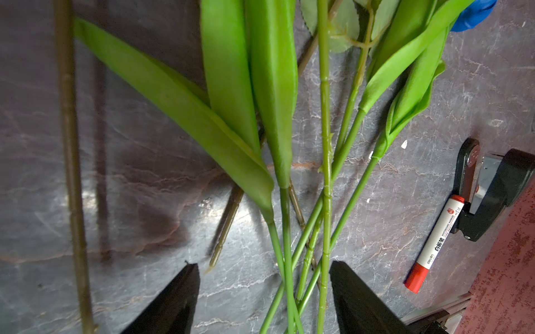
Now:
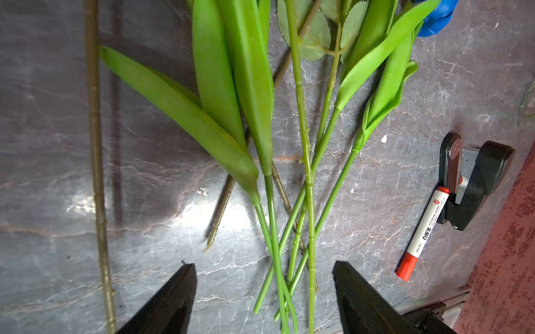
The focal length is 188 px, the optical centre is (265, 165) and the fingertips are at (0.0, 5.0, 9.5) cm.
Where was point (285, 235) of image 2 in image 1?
[298, 250]
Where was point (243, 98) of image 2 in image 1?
[261, 95]
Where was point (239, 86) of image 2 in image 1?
[257, 80]
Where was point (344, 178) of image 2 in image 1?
[363, 187]
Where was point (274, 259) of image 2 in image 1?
[285, 276]
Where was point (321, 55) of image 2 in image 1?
[347, 47]
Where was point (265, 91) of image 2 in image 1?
[289, 87]
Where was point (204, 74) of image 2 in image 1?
[214, 63]
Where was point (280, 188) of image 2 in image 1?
[293, 199]
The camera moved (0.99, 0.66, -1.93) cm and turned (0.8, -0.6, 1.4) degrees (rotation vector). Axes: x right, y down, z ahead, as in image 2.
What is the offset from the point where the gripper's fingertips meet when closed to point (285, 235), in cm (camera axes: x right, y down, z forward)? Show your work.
Same point in image 1: (298, 250)
Lens distortion: small
Corrected for the turn = (298, 250) rotated by (-0.8, 0.6, -1.4) degrees = (302, 252)
Shift in x = 302 - 285 = 17 px
Pixels from centre = 302 - 265 = 37 px
Depth = (focal length · move right - pixels from centre · move ahead) / shift = (188 · 0.99 - 37 · (-1.93)) / 17 = (186.12 - (-71.41)) / 17 = 257.53 / 17 = 15.1 cm
Right of the camera ≈ 1.6 cm
Down from the camera ≈ 5.3 cm
From the fingertips = (right, down, depth) - fingertips = (1.6, 5.3, 15.1) - (0.0, 5.0, 9.5) = (1.6, 0.3, 5.6) cm
If I closed now, would that point be between the fingertips? no
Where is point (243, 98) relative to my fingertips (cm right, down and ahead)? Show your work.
Same point in image 1: (261, 95)
Lens distortion: small
Corrected for the turn = (261, 95) rotated by (-0.8, 0.6, -1.4) degrees = (261, 98)
Shift in x = 261 - 243 = 18 px
Pixels from centre = 261 - 265 = -4 px
Depth = (focal length · move right - pixels from centre · move ahead) / shift = (188 · 0.99 - (-4) · (-1.93)) / 18 = (186.12 - 7.72) / 18 = 178.4 / 18 = 9.9 cm
Right of the camera ≈ -1.2 cm
Down from the camera ≈ -3.3 cm
From the fingertips = (right, down, depth) - fingertips = (-1.2, -3.3, 9.9) - (0.0, 5.0, 9.5) = (-1.2, -8.3, 0.4) cm
If I closed now, would that point be between the fingertips? no
